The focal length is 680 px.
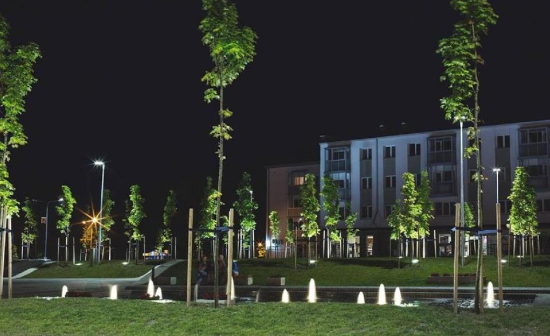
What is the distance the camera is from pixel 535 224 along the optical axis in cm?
5098

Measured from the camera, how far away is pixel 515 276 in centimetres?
3838

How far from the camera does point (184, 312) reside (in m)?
17.2

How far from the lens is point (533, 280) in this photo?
122 feet

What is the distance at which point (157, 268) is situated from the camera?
2015 inches

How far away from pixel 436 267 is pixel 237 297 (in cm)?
1814

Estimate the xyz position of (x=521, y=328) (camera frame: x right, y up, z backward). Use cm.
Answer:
(508, -329, -1399)

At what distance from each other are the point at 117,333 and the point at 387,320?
613 cm

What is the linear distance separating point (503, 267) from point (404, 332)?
29.5 metres

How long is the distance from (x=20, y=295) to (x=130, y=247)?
29.4 metres

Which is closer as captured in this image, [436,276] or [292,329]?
[292,329]

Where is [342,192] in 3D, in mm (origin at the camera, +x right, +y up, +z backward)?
(7854, -2867, -78628)

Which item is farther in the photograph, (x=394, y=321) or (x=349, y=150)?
(x=349, y=150)

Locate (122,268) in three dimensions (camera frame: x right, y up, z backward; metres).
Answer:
(-11.98, -7.89, -53.21)

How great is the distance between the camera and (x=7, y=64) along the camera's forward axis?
76.4 feet

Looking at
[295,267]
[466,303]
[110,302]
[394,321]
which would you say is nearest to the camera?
[394,321]

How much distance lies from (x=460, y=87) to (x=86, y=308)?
1184cm

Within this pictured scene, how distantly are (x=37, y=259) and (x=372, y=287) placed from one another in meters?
49.0

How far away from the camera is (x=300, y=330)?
14.7 meters

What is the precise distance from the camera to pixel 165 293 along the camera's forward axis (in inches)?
1354

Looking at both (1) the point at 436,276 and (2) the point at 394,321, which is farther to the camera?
(1) the point at 436,276

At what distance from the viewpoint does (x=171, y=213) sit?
69.9 meters

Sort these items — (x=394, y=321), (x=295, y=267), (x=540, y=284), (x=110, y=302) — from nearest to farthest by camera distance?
(x=394, y=321) → (x=110, y=302) → (x=540, y=284) → (x=295, y=267)
